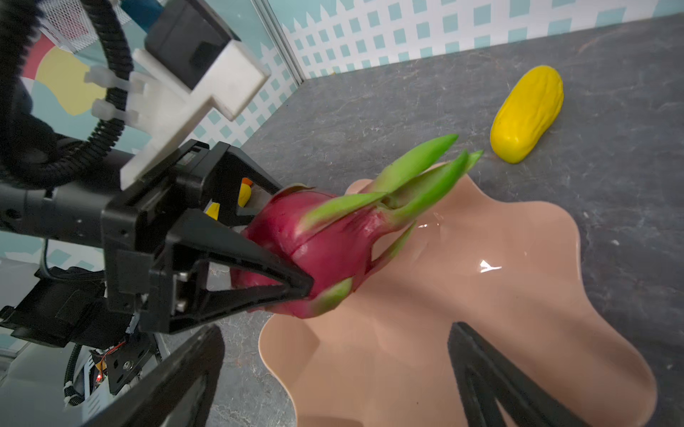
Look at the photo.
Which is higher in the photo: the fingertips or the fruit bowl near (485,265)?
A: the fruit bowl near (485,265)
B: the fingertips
A: the fruit bowl near (485,265)
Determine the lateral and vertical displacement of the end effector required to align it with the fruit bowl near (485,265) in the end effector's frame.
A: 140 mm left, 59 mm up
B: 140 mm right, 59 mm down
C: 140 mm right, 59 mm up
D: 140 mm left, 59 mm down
B: 140 mm right, 59 mm down
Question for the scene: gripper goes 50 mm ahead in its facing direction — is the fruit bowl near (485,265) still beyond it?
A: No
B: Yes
B: Yes
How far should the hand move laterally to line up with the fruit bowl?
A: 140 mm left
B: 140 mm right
B: 140 mm right
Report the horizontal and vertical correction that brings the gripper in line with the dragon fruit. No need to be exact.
9 mm left, 8 mm up
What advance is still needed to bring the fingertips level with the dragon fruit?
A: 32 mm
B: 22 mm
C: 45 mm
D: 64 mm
D: 64 mm
